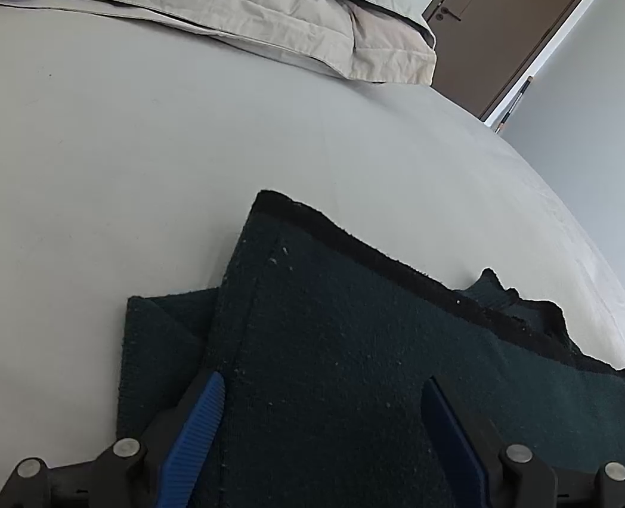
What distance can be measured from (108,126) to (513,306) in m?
0.325

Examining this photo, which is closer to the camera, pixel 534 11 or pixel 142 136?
pixel 142 136

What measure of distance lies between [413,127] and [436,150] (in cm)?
5.7

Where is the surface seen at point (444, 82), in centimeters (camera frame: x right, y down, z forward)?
(102.1, -136.8, 252.9)

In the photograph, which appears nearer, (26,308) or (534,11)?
(26,308)

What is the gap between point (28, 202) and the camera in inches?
5.24

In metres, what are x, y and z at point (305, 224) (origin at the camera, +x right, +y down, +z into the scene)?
(-0.004, -0.015, 0.187)

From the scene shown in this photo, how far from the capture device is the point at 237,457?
99 mm

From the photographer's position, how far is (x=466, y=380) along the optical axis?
0.174 meters

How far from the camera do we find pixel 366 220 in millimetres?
257

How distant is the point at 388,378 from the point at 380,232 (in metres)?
0.126

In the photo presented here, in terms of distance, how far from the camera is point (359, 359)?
151mm

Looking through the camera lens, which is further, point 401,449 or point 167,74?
point 167,74

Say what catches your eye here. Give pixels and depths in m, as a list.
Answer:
- dark green garment (352, 377): 0.144 m
- white bed sheet (53, 198): 0.142 m
- brown door (507, 7): 1.996 m

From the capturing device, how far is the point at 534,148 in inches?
83.33

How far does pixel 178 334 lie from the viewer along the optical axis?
0.403 feet

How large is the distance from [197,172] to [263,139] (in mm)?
83

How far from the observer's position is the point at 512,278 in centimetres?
33.0
